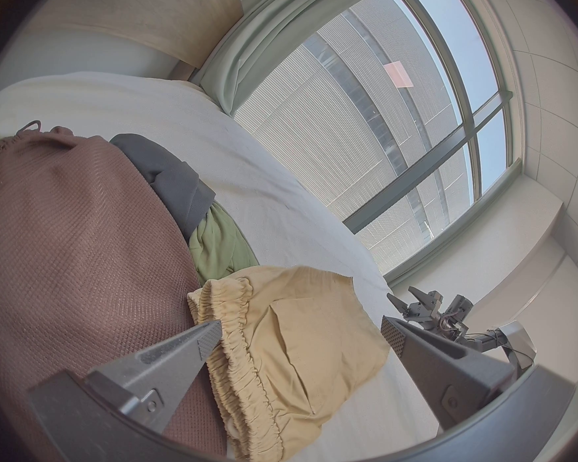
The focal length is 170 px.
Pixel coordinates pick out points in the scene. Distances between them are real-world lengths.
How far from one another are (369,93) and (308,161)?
653mm

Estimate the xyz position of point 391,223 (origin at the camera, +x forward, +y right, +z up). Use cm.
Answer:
(154.1, 102.8, 8.0)

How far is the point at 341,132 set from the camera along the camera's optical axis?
1071 millimetres

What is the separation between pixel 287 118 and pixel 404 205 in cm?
129.2

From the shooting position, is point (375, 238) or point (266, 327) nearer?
point (266, 327)

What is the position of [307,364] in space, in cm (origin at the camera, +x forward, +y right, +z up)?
(15.0, 1.8, -14.1)

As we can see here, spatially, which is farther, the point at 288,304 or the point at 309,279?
the point at 309,279

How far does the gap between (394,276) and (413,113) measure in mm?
1734

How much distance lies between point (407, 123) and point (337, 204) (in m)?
0.91

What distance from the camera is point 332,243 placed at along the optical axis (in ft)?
2.25

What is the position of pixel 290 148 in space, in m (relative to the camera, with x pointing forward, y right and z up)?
(1.107, 0.006, 0.565)

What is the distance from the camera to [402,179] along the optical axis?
1.28m

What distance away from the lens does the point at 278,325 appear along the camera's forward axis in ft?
0.54

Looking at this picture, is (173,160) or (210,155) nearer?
(173,160)

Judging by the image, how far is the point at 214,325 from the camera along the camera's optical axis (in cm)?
8.1

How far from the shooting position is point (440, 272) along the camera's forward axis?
1520mm

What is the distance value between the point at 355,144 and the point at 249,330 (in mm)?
1351

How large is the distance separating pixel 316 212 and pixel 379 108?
0.95 metres

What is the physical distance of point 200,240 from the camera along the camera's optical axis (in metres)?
0.17

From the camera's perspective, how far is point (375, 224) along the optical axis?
1529mm

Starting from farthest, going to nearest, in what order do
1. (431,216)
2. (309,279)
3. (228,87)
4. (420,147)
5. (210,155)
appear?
(431,216)
(420,147)
(228,87)
(210,155)
(309,279)

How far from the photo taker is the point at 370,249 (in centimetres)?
172.3

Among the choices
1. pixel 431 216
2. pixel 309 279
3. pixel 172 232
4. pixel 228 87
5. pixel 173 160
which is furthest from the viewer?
pixel 431 216
